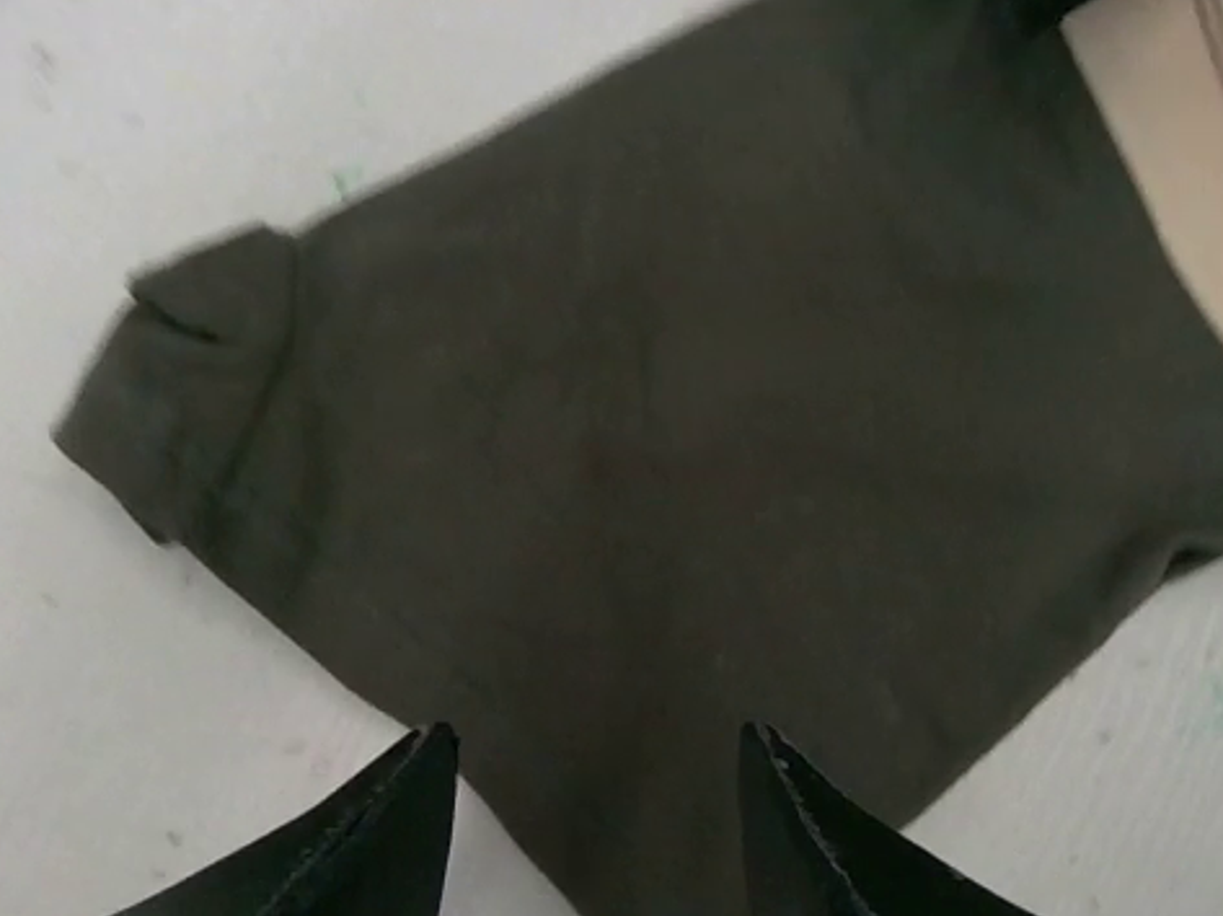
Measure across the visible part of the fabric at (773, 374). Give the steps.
Actual size ~ 24.0 cm
Endpoints: (354, 687), (1209, 51)
Size in the image = sqrt((1209 - 354)**2 + (687 - 51)**2) = 1066 px
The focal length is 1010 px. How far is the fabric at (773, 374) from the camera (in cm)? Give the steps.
Depth = focal length * actual size / size in the image = 1010 * 24.0 / 1066 = 22.7 cm
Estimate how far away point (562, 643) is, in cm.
21.2
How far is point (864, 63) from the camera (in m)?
0.220
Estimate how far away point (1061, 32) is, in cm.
22.7
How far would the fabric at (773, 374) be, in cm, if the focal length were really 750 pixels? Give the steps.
Depth = focal length * actual size / size in the image = 750 * 24.0 / 1066 = 16.9 cm
